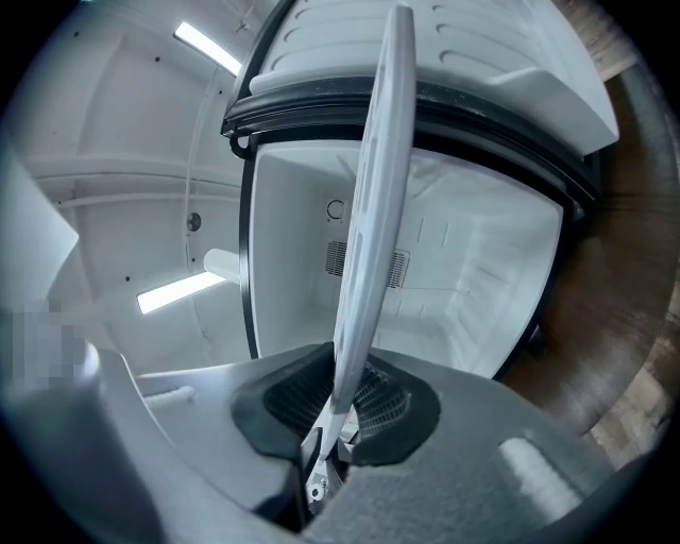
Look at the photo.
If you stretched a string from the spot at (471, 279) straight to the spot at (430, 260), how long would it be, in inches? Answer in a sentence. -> The direct distance between the spot at (471, 279) and the spot at (430, 260) works out to 3.9 inches.
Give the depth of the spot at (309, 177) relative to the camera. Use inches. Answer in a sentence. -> The spot at (309, 177) sits 10.3 inches from the camera.
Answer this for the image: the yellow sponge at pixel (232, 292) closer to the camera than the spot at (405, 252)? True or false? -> The camera can't see the yellow sponge from here.
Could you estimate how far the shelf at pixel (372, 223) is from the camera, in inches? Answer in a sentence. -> The shelf at pixel (372, 223) lies at roughly 2.3 inches from the camera.
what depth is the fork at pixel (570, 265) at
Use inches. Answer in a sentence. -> I'd need a view that shows the fork, and this one doesn't.
